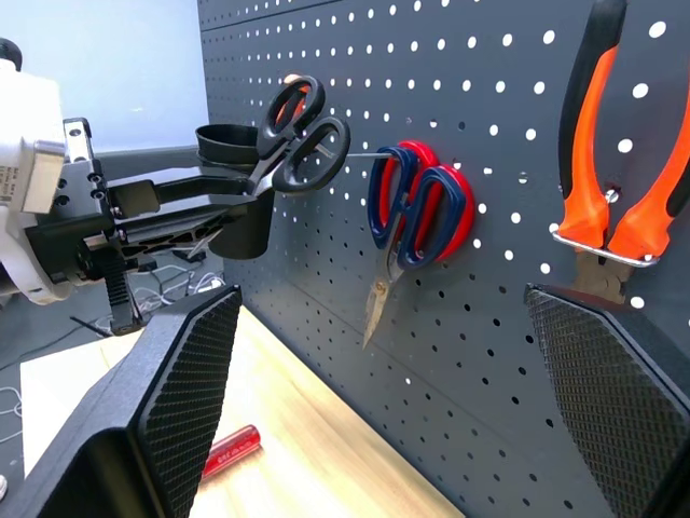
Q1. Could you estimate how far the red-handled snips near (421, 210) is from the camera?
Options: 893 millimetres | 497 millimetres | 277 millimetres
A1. 277 millimetres

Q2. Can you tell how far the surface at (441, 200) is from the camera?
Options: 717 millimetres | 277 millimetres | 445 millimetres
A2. 277 millimetres

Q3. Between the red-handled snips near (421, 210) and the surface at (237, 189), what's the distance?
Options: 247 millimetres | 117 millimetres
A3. 117 millimetres

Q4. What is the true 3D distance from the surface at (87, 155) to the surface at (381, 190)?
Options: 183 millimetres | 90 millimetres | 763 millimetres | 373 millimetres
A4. 183 millimetres

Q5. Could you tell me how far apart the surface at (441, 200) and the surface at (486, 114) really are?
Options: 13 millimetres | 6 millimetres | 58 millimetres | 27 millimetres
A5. 58 millimetres

